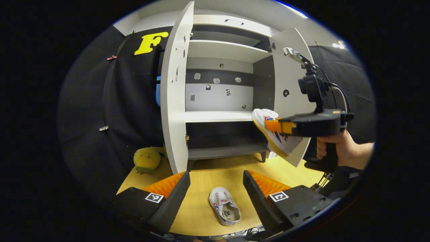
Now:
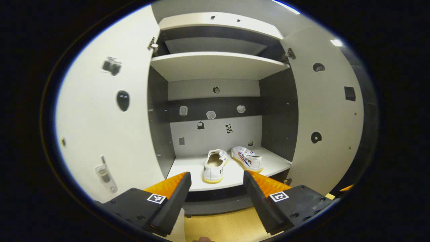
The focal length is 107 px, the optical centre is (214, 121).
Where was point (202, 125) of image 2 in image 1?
[209, 87]
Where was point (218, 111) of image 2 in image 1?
[221, 79]
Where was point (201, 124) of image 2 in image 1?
[209, 86]
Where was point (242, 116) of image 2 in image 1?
[239, 84]
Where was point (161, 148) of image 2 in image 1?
hidden
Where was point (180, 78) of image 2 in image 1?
[197, 55]
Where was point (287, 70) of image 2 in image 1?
[270, 56]
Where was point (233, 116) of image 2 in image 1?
[232, 84]
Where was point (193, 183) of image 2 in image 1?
[202, 117]
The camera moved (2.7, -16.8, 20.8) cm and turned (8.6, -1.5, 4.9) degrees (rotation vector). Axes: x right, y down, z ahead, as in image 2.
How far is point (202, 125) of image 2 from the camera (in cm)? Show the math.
Match in image 1: (209, 87)
Lens distortion: too large to triangulate
Estimated depth: about 51.3 cm
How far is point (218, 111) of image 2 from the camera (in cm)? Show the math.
Match in image 1: (221, 79)
Lens distortion: too large to triangulate
Estimated depth: about 50.3 cm
